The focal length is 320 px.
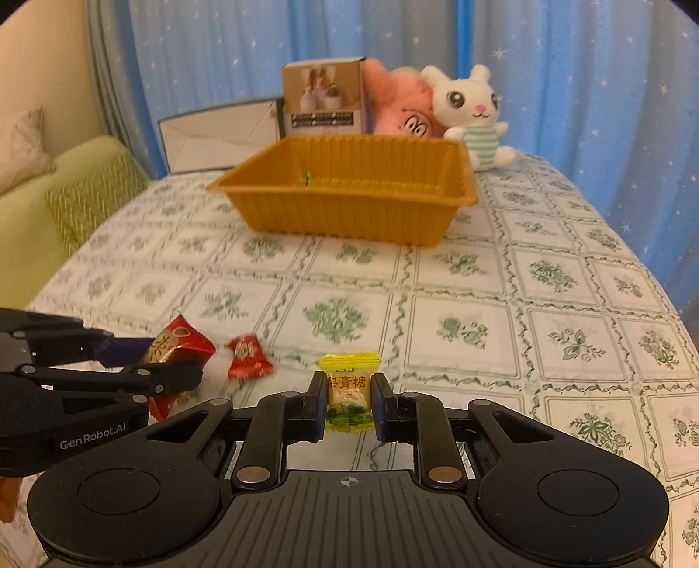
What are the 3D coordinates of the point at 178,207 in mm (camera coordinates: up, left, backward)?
(147, 265, -444)

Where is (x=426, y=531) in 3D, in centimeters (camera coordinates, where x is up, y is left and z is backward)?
(-3.7, -1.3, -4.2)

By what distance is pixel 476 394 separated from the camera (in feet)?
0.648

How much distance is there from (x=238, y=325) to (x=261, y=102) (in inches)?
16.47

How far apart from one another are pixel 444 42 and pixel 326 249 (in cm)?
55.4

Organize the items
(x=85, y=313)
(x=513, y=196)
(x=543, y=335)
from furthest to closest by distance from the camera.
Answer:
(x=513, y=196) > (x=85, y=313) > (x=543, y=335)

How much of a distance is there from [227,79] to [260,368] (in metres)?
0.998

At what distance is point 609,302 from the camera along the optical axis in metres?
0.247

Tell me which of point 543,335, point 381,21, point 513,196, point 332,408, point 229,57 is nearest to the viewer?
point 332,408

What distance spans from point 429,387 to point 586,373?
128 millimetres

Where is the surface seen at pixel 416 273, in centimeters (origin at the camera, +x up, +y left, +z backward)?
(2.7, -6.2, -29.4)

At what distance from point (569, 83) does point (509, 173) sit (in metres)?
0.345

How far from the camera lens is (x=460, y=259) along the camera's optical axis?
306mm

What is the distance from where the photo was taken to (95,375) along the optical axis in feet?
0.354

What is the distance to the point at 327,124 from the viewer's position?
497 millimetres

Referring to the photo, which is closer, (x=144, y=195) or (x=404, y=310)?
(x=404, y=310)

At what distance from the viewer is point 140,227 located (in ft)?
1.360

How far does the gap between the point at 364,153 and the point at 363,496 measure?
45.4 cm

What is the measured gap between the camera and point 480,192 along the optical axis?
418 millimetres

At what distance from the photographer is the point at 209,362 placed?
232 millimetres

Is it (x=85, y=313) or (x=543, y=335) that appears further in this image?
(x=85, y=313)

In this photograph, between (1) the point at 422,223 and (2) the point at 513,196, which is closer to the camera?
(1) the point at 422,223

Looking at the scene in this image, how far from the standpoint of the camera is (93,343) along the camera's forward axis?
0.497ft
